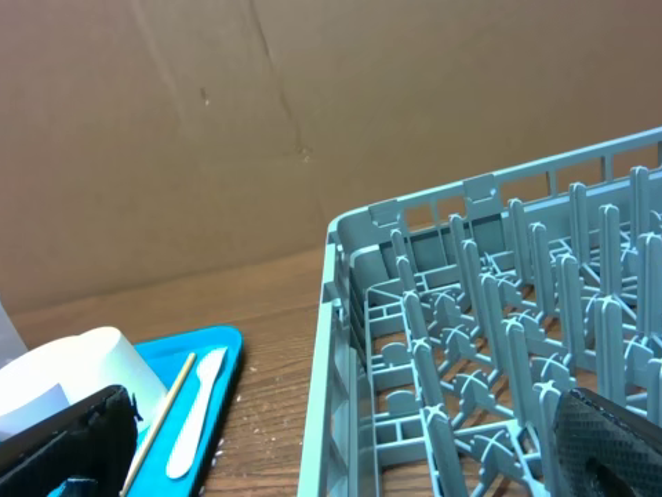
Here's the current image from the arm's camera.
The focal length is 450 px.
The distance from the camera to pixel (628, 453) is 7.1 centimeters.
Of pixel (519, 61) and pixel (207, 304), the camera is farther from pixel (207, 304).
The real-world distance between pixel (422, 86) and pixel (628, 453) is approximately 52.8 centimeters.
